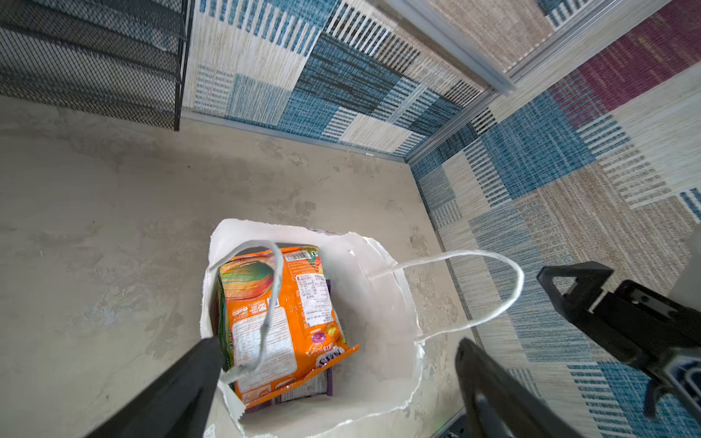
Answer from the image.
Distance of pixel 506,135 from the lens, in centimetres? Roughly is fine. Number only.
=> 73
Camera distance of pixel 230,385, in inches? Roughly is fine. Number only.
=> 9
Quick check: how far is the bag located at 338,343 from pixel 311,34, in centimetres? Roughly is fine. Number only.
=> 52
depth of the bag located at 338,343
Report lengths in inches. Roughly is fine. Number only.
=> 11
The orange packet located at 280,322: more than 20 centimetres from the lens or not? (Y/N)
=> Y
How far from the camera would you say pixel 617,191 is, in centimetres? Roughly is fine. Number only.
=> 55
